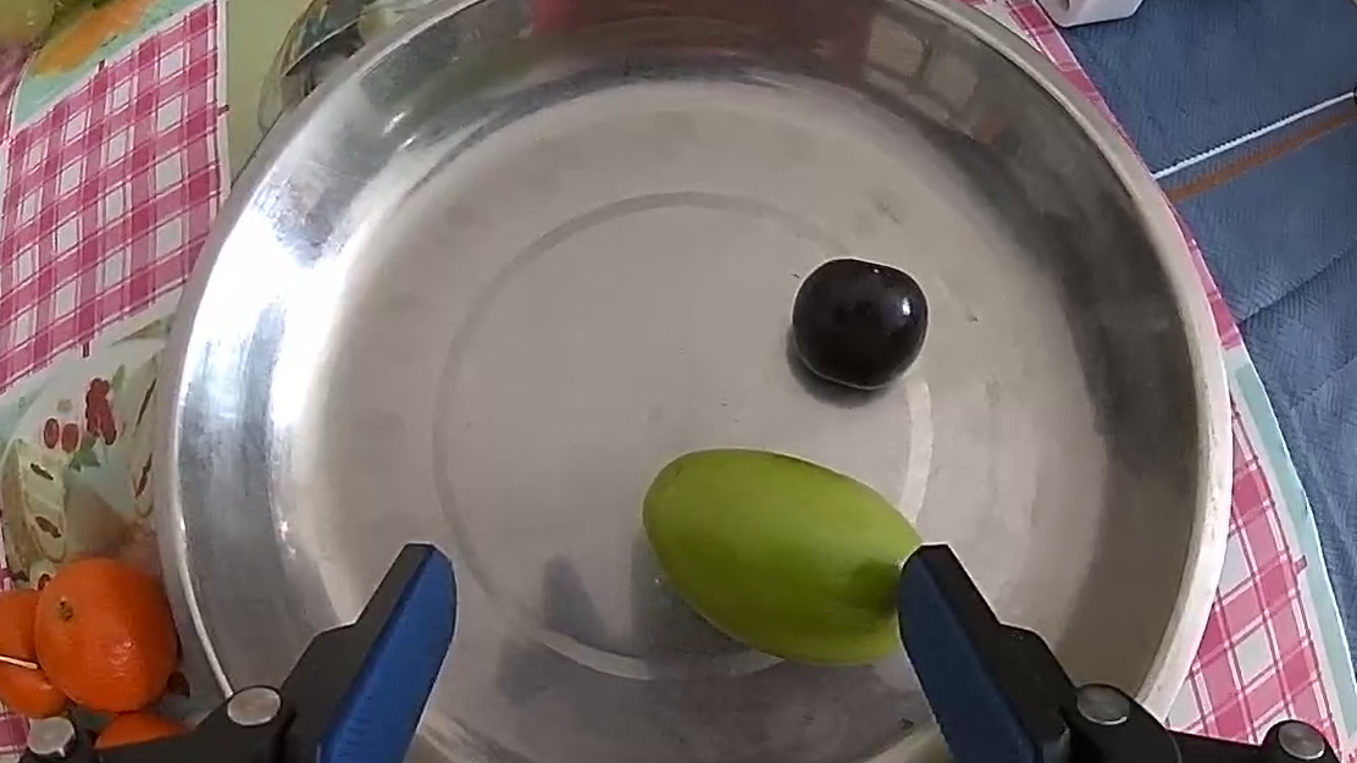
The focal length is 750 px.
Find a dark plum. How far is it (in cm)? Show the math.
Pixel: (860, 313)
Endpoints: (793, 311), (924, 339)
Apparent size = √((924 − 793)² + (339 − 311)²) = 134 px
True size ≈ 2.7 cm
Depth = focal length × true size ÷ apparent size = 750 × 2.7 ÷ 134 = 15.1 cm
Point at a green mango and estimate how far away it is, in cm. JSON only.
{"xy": [780, 549], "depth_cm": 12.3}
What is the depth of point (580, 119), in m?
0.184
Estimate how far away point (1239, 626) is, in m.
0.136
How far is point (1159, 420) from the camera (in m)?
0.132
